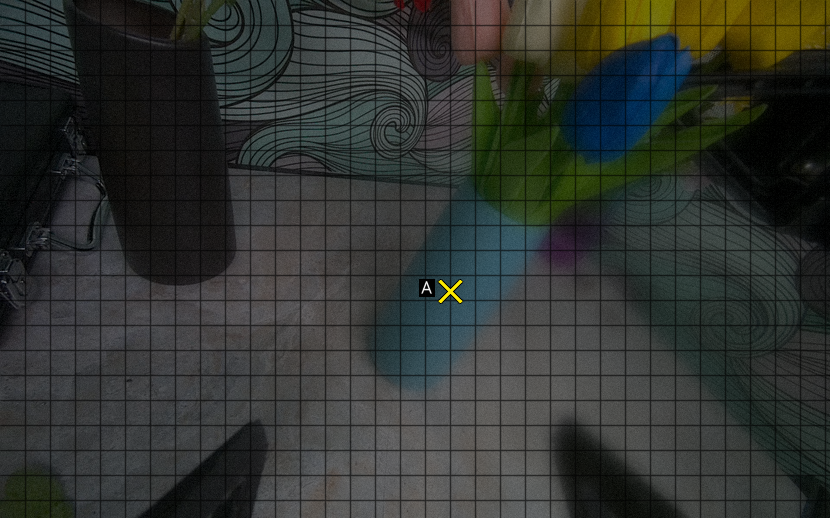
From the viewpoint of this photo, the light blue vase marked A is twenty-four centimetres away.
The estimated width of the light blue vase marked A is eight centimetres.
